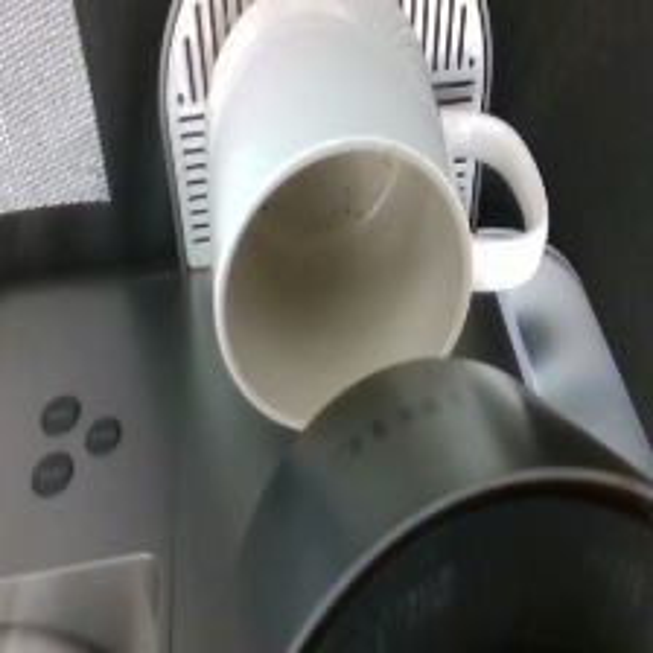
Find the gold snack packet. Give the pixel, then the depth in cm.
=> I can't answer that: there isn't a gold snack packet in the photo.
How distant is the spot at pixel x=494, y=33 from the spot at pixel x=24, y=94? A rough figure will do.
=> roughly 22 cm
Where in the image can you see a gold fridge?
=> I'd need a view that shows the gold fridge, and this one doesn't.
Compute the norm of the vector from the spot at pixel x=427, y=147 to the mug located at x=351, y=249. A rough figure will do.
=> roughly 10 cm
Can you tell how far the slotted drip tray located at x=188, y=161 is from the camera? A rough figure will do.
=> roughly 33 cm
